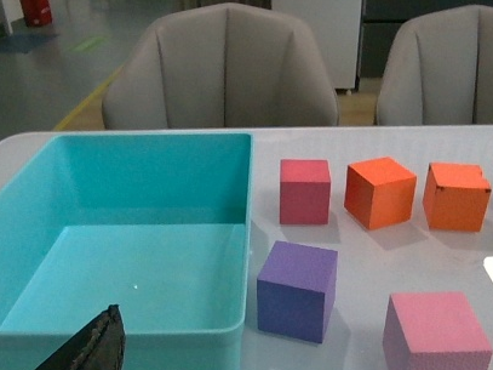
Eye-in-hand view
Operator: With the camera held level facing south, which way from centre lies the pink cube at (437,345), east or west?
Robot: west
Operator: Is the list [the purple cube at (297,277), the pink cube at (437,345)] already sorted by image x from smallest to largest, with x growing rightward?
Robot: yes
